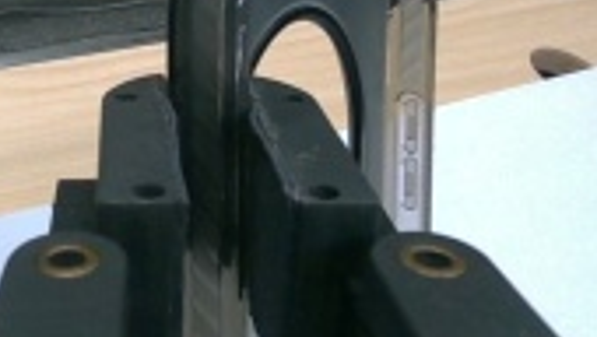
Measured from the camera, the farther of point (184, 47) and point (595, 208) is point (595, 208).
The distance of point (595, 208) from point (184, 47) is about twelve inches.
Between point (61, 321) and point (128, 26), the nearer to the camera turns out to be point (61, 321).
